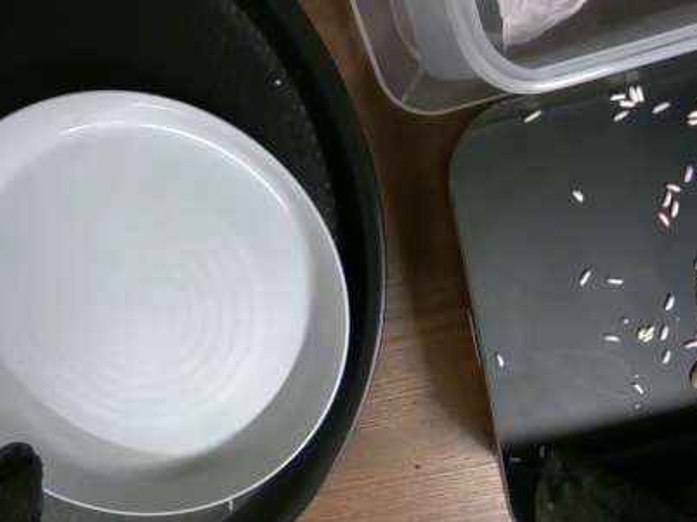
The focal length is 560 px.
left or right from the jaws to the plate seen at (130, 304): left
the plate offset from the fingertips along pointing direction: 15.2 centimeters
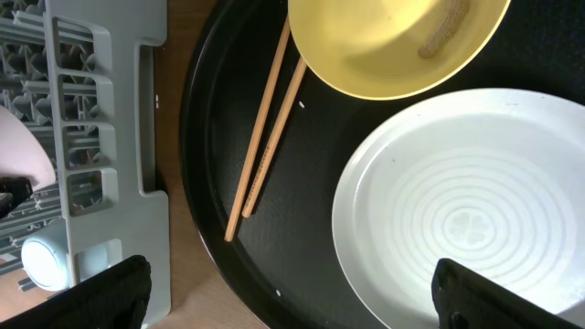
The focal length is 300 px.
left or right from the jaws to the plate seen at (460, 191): right
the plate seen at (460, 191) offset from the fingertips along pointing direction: 10.7 centimeters
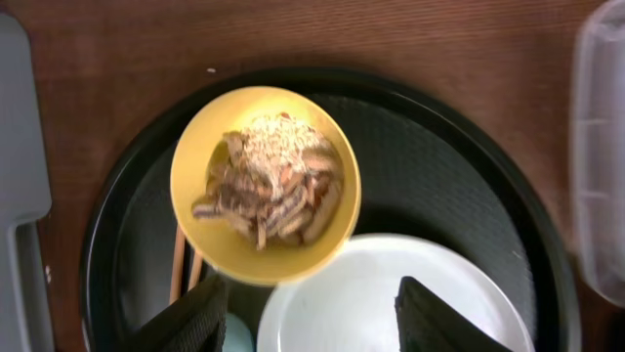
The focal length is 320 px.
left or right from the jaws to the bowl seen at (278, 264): left
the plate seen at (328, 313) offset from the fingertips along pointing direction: 10.5 centimeters
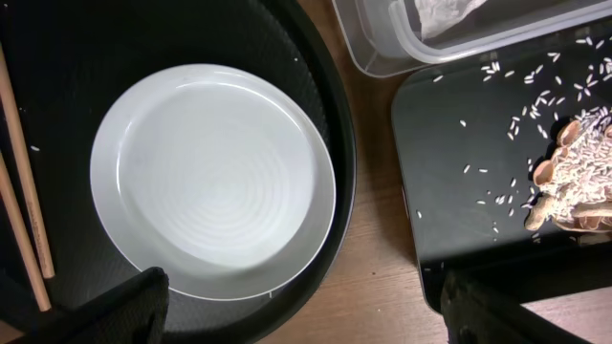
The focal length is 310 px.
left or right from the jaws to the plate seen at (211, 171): left
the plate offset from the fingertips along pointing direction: 15.5 centimeters
